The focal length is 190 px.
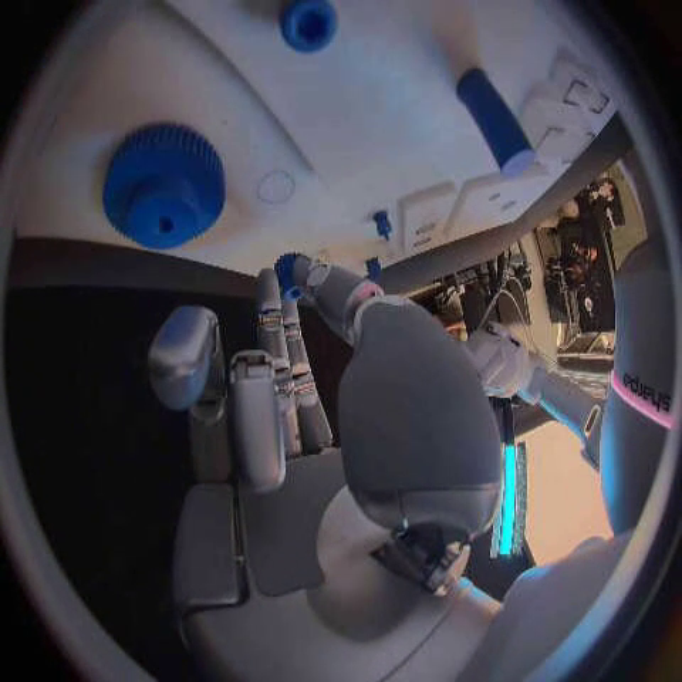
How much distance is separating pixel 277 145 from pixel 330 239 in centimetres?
11.2

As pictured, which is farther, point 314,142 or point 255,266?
point 255,266

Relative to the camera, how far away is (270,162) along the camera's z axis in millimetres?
83

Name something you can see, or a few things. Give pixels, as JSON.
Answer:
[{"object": "blue gear", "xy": [164, 186]}]

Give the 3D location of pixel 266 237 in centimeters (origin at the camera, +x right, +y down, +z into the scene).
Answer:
(-5.7, -6.9, 14.5)

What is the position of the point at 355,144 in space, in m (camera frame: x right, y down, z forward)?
(0.011, -0.085, 0.083)

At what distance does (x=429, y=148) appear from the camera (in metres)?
0.09

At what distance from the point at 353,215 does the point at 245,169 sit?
100mm

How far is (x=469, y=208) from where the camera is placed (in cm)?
16.3

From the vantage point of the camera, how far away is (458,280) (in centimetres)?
117.1

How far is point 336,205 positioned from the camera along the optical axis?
0.14m

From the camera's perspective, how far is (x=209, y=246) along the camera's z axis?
0.12m

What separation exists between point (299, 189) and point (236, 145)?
1.96 inches

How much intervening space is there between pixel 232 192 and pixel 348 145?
6.9 cm

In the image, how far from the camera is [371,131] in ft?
0.25

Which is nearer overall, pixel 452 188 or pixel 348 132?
pixel 348 132

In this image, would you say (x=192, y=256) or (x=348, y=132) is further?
(x=192, y=256)

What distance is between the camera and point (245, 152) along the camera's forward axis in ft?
0.23
